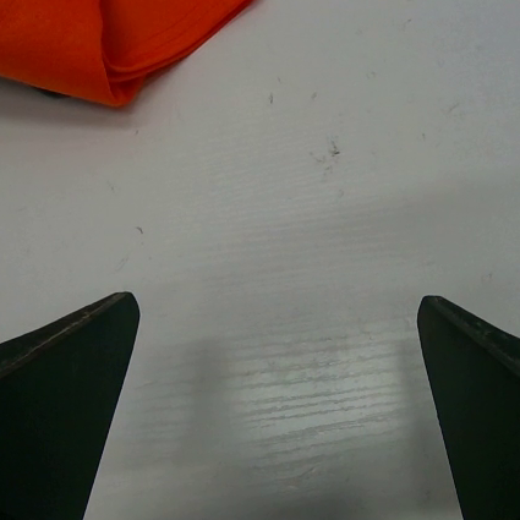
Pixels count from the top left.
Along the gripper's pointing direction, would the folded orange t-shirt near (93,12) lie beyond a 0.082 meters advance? yep
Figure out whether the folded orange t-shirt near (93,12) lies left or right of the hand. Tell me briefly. The folded orange t-shirt near (93,12)? left.
